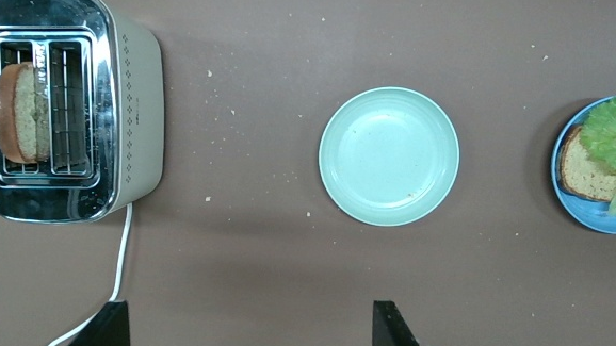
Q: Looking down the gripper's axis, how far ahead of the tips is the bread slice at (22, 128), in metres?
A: About 0.247 metres.
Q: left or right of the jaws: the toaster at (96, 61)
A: Left.
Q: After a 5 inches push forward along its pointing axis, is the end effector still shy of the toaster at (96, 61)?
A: Yes.
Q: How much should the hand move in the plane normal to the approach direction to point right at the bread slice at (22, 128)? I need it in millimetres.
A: Left by 242 millimetres, then up by 66 millimetres.
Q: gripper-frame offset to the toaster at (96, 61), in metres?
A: Left by 0.177 metres, then up by 0.134 metres, then forward by 0.271 metres.
